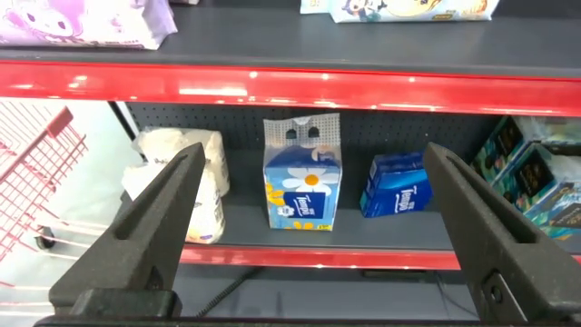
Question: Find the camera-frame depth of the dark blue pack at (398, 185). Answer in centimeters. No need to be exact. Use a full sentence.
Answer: The z-distance from the camera to the dark blue pack at (398, 185) is 58 cm.

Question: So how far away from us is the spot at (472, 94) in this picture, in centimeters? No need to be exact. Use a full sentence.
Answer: From where the picture was taken, the spot at (472, 94) is about 31 cm away.

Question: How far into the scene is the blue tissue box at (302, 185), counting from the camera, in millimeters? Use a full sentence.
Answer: Along the camera's viewing axis, the blue tissue box at (302, 185) is 531 mm out.

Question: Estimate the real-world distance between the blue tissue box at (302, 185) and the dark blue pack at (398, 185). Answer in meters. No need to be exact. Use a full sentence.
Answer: The distance from the blue tissue box at (302, 185) to the dark blue pack at (398, 185) is 0.20 m.

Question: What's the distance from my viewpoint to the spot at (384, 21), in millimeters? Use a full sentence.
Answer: Measured from the camera, the spot at (384, 21) is 379 mm away.

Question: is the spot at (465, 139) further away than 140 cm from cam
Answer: no

